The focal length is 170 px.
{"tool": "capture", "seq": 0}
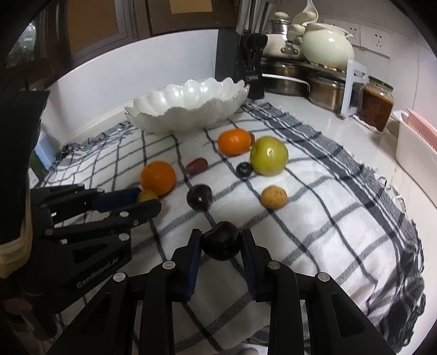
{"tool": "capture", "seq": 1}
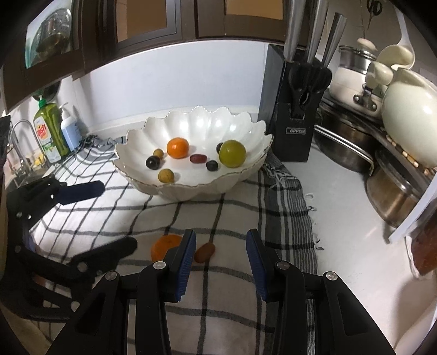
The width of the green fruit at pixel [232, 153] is 1.8 in.
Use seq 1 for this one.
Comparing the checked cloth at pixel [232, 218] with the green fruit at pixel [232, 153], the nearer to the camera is the checked cloth.
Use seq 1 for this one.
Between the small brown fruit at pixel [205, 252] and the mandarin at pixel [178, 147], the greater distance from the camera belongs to the mandarin.
